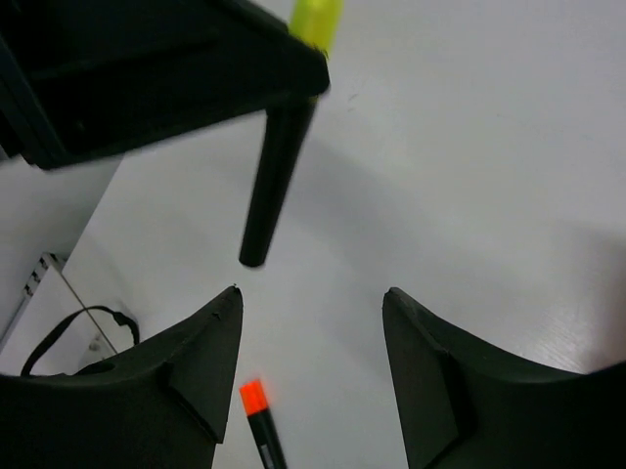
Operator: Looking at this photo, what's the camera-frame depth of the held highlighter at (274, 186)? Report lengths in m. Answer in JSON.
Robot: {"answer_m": 0.161}
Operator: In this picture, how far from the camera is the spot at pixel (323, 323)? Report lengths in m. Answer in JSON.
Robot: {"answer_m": 0.425}
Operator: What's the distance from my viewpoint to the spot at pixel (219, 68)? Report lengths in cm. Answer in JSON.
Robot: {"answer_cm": 11.3}
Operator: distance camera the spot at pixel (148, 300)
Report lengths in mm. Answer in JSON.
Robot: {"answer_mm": 559}
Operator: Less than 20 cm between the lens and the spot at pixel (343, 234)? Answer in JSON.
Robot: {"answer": false}
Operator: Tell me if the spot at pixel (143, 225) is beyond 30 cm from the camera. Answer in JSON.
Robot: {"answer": true}
